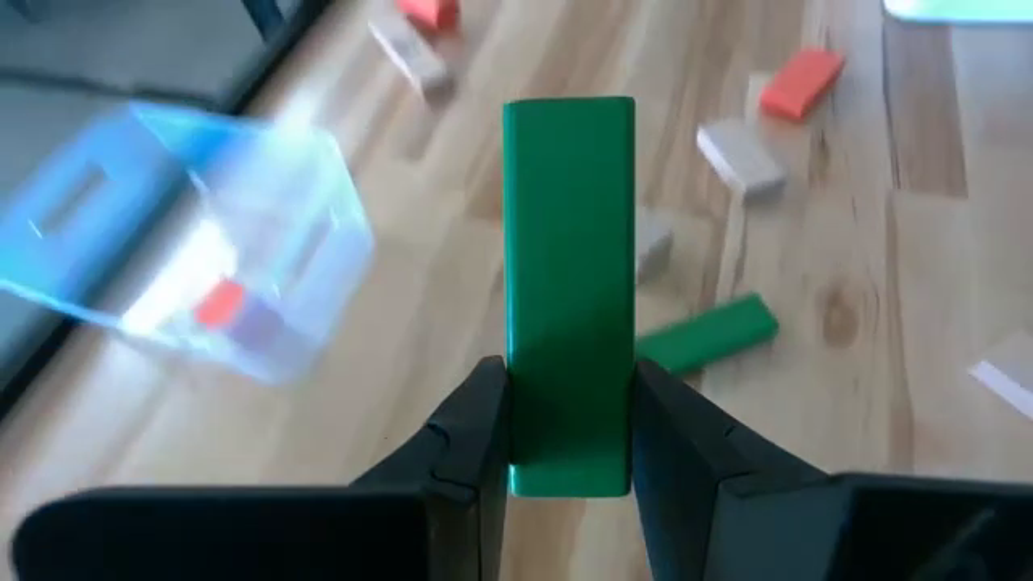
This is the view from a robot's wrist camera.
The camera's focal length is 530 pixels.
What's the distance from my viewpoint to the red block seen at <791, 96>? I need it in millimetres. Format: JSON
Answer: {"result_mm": 361}
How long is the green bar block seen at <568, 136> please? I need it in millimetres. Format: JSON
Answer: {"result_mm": 74}
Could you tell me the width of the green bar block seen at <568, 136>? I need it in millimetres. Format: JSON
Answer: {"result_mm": 24}
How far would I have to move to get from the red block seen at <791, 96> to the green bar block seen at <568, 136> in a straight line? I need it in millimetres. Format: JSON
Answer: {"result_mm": 340}
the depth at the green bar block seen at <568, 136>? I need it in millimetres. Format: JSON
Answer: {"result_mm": 94}
